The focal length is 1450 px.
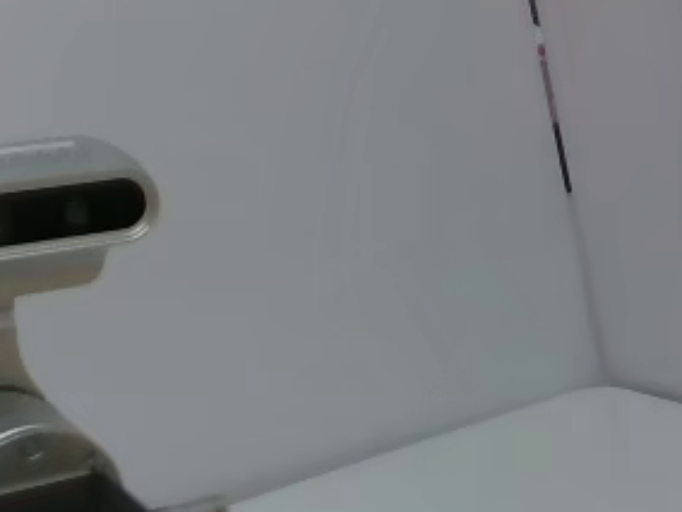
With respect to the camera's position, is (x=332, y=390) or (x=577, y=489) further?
(x=332, y=390)

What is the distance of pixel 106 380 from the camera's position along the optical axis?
2.952 ft

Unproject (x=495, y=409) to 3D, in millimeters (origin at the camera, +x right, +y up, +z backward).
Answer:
(106, -105, -996)

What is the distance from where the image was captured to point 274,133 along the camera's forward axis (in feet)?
3.008

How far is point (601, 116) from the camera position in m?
0.930

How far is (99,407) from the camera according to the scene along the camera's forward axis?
900mm

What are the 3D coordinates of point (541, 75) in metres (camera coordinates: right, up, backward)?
(0.131, 0.117, -0.976)

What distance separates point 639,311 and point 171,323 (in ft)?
0.997

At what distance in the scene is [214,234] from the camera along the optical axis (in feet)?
2.991

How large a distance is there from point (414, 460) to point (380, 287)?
0.379 ft

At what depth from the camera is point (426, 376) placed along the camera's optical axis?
38.56 inches

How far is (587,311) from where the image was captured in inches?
39.84

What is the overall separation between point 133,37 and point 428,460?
32.4cm

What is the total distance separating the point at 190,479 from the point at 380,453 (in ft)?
0.428

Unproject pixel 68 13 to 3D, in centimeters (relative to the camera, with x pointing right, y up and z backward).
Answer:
(-16.1, 14.3, -86.3)

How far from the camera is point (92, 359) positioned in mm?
895

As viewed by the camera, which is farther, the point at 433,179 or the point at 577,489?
the point at 433,179

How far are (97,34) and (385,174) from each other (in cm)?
20.5

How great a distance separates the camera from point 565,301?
100.7 cm

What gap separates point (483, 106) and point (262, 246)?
0.173 meters
